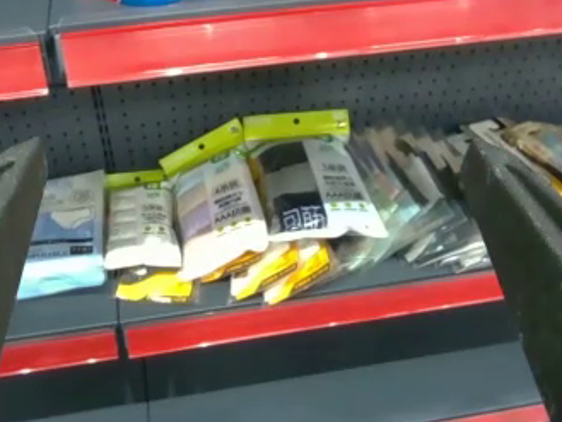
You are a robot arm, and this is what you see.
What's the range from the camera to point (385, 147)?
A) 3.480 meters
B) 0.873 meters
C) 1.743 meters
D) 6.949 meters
B
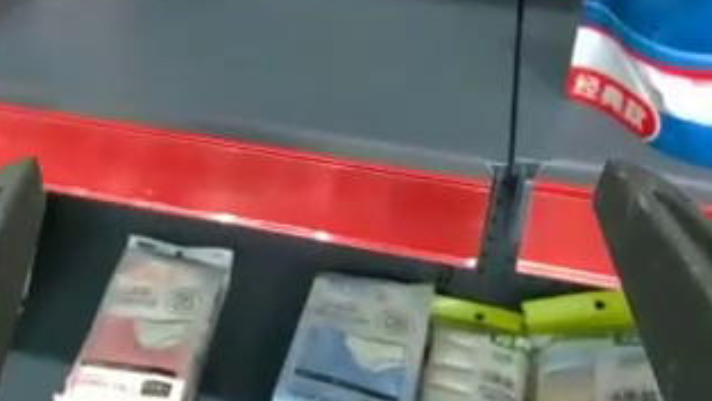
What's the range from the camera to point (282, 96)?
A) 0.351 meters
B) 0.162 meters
A
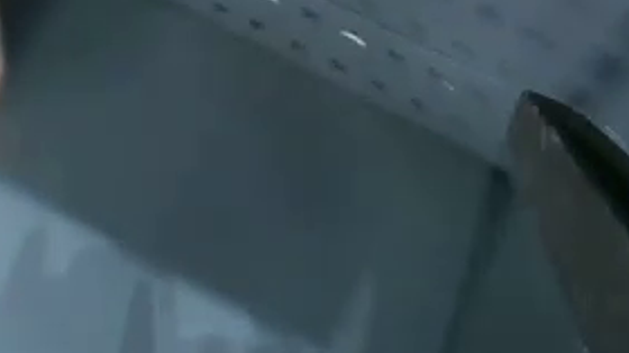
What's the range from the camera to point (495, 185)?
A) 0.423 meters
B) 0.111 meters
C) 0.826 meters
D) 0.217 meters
A
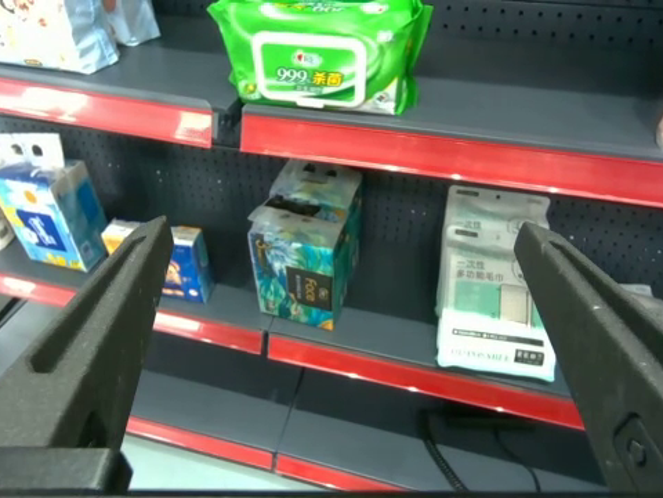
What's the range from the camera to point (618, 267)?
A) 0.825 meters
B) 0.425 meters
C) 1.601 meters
A
